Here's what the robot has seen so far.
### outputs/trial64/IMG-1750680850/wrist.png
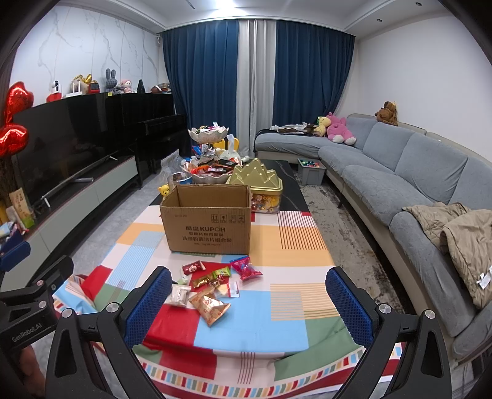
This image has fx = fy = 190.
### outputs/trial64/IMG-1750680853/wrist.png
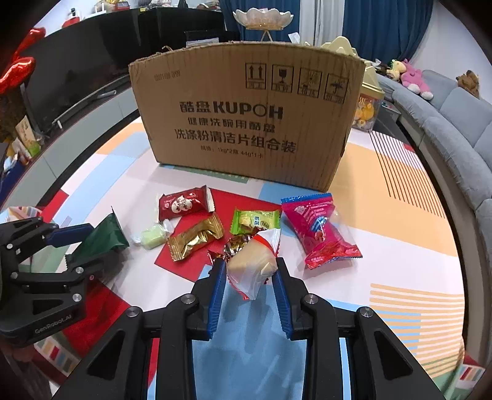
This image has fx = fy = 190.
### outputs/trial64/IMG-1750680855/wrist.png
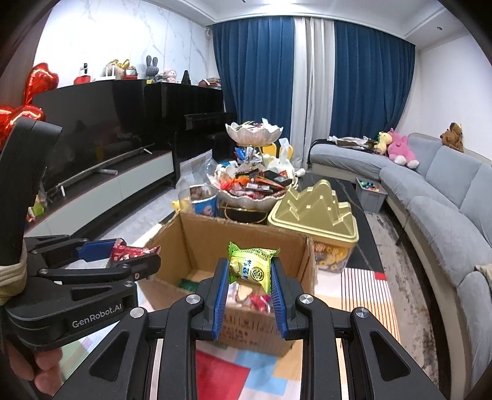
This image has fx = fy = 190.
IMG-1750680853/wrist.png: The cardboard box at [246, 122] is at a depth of 0.162 m.
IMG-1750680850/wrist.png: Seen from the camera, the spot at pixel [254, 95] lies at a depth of 2.415 m.
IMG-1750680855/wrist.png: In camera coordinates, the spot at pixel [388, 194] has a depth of 1.300 m.
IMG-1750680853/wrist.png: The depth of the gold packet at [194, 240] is 0.161 m.
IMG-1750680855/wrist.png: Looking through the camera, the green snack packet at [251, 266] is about 0.114 m away.
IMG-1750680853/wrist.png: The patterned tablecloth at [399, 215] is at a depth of 0.186 m.
